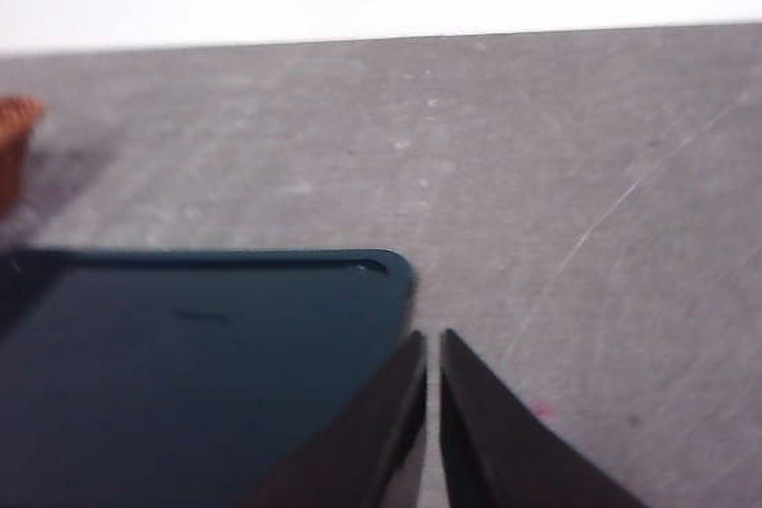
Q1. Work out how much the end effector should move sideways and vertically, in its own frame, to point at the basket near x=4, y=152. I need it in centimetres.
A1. left 27.8 centimetres and down 4.7 centimetres

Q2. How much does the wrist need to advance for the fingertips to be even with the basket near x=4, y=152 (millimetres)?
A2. 287 millimetres

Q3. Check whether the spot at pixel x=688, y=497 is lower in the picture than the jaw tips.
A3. yes

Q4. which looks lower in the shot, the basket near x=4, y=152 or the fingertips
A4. the fingertips

